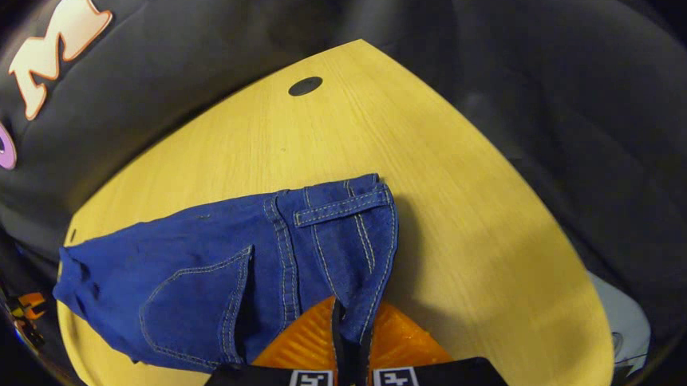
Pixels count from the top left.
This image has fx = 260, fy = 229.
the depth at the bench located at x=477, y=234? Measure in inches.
6.5 inches.

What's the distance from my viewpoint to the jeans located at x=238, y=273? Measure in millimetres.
185 millimetres.

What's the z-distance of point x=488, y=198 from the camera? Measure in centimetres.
17.8 centimetres.

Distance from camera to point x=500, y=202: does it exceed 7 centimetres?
Yes.

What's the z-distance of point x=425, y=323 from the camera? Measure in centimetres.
13.8 centimetres.

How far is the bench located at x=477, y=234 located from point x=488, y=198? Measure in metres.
0.035 metres.

